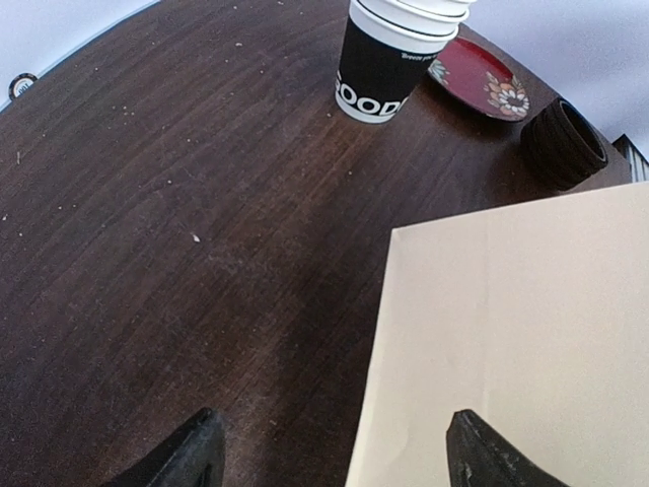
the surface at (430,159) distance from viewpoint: 29.5 cm
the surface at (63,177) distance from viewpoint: 21.3 cm
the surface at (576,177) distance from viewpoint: 29.0 cm
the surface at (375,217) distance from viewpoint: 25.9 cm
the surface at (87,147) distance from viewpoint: 22.7 cm
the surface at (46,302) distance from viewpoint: 17.9 cm
